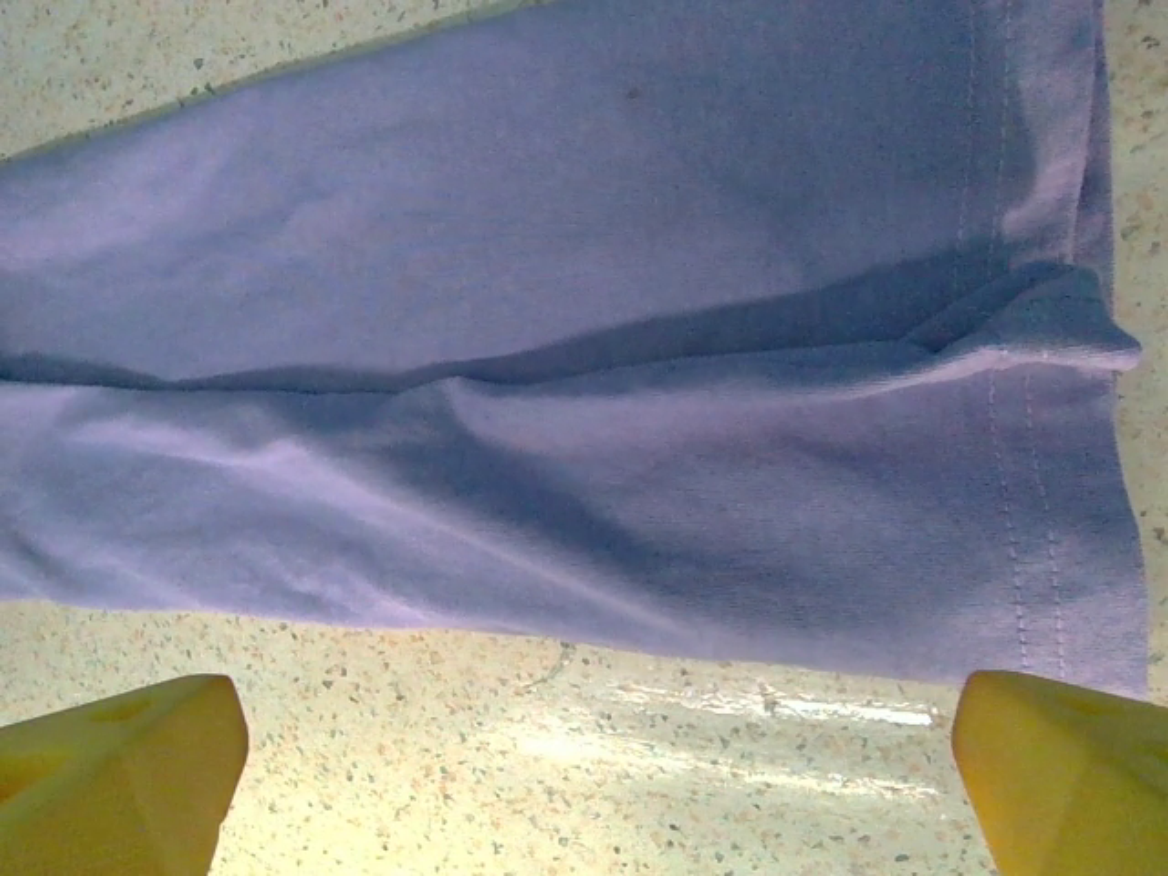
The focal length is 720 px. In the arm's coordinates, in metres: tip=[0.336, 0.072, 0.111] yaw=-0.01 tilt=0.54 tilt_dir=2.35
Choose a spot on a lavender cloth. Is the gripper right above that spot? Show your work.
Lavender cloth: at (667, 327)
Going straight down, the gripper lands at: (738, 556)
Gap right in the image: about -0.021 m
Gap up in the image: about 0.057 m
Image right, in the arm's axes = (cos(yaw), sin(yaw)) = (cos(-0.01), sin(-0.01)) = (1.000, -0.010)
Image up, in the arm's axes = (-sin(yaw), cos(yaw)) = (0.010, 1.000)
Move = gap right * image right + gap up * image up = -0.021 * (1.000, -0.010) + 0.057 * (0.010, 1.000) = (-0.020, 0.057) m
Goal = tip + move = (0.336, 0.072) + (-0.020, 0.057) = (0.316, 0.129) m
Length of the move = sqrt((-0.020)^2 + 0.057^2) = 0.060 m
Lined up (within 0.02 m)? 0.060 >= 0.02, so no
